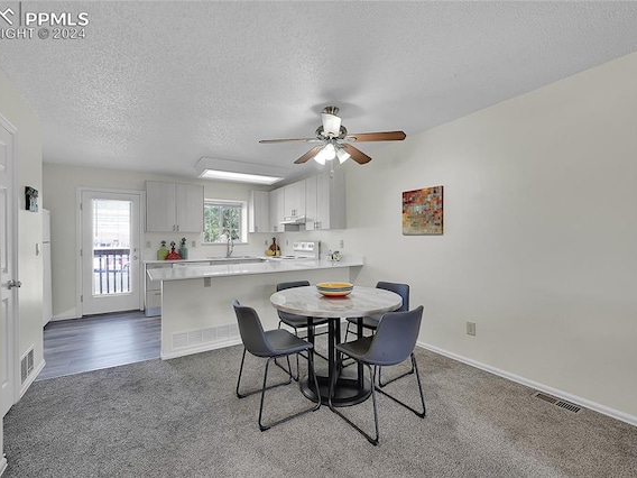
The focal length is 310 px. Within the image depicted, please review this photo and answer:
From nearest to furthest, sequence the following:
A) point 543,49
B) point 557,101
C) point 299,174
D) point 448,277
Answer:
1. point 543,49
2. point 557,101
3. point 448,277
4. point 299,174

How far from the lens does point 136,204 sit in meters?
5.18

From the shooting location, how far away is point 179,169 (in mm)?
5021

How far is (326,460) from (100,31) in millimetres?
2728

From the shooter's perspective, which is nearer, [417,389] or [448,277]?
[417,389]

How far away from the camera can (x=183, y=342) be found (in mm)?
3251

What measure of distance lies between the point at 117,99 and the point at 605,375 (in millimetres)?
4288

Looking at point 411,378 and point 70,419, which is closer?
point 70,419

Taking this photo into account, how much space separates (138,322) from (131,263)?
3.98 feet

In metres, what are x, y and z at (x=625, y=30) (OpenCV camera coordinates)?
(1.80, -1.23, 1.87)

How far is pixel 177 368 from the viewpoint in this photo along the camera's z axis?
2.88 meters

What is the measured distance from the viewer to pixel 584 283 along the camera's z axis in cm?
233

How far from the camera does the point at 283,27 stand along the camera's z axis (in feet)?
5.59

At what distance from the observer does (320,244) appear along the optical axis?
17.3 ft

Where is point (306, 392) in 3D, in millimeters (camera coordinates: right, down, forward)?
(-100, 1213, 2420)

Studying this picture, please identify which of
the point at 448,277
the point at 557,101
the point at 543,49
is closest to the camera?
the point at 543,49

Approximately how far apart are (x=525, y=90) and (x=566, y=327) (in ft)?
6.26

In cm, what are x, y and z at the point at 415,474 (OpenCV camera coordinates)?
(50, 123, 162)

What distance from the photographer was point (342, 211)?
4.62 metres

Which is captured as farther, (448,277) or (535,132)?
(448,277)

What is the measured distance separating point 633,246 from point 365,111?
2.19m

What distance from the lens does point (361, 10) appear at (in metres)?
1.60

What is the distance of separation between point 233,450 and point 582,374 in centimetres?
252
